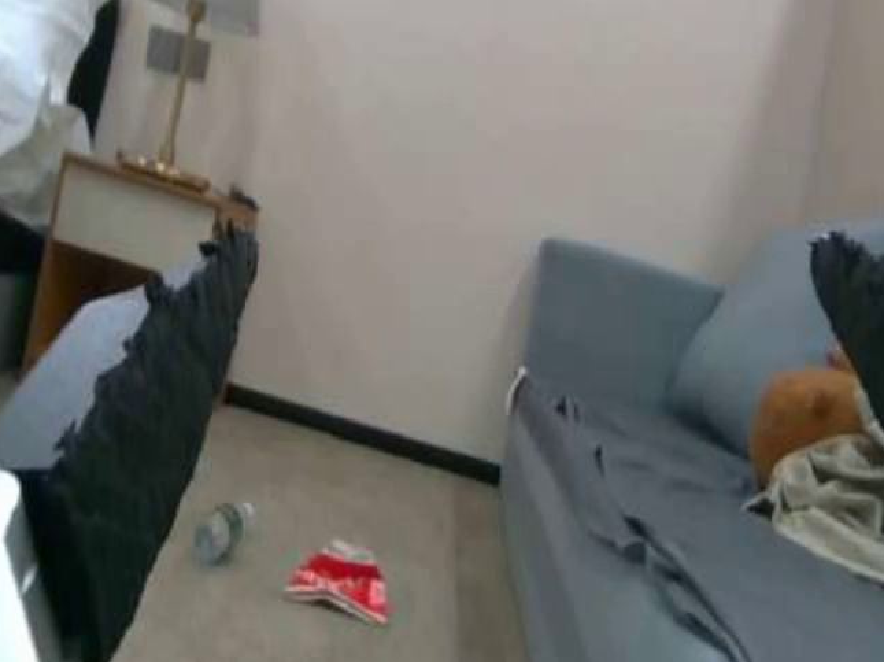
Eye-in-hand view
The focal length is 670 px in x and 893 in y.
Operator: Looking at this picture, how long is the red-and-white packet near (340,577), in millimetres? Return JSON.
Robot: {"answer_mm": 151}
